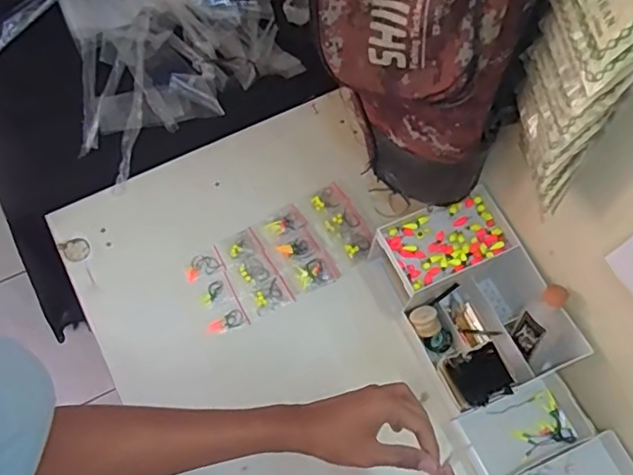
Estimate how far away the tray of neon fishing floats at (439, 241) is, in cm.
68.4
